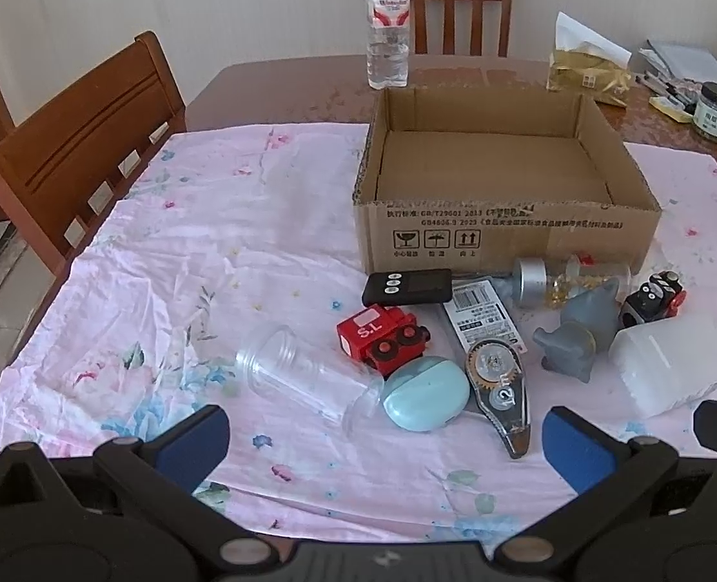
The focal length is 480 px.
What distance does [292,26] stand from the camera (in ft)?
4.44

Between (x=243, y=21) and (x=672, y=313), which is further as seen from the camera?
(x=243, y=21)

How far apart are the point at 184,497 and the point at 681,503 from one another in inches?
3.80

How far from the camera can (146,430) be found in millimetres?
320

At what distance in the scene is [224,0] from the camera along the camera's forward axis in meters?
1.29

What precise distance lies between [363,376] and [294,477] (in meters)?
0.08

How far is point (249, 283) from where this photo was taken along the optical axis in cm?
41.3

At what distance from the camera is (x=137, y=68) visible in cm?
64.8

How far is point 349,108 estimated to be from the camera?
64.7 centimetres

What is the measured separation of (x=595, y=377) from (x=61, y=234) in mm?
611

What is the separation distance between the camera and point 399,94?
528mm

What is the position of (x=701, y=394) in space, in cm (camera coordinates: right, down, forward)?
(25.2, 7.6, 28.3)

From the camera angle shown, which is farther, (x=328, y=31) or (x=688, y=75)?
(x=328, y=31)

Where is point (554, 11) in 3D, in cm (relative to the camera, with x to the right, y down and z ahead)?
(59.1, -86.9, 121.0)

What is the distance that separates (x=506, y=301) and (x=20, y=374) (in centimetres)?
43.9

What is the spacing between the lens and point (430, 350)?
1.159 ft

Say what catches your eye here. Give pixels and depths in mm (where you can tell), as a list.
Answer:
- mint case (425, 392): 307 mm
- water bottle (389, 22)
- empty cardboard box (505, 231): 360 mm
- clear plastic cup (302, 376)
- white plastic box (673, 363): 279 mm
- black toy train (654, 302): 311 mm

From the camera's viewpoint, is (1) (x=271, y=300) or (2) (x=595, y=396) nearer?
(2) (x=595, y=396)
